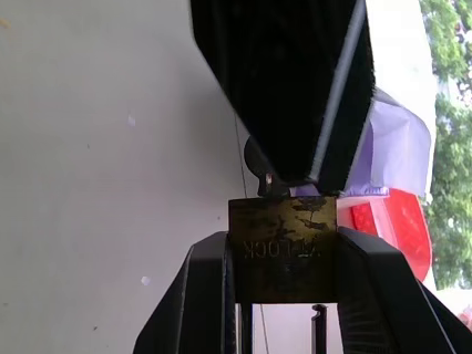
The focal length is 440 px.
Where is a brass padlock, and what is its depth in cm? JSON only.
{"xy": [281, 237], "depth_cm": 9.6}
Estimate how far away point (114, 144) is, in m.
0.269
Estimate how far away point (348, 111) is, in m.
0.068
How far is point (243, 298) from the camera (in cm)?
9.5
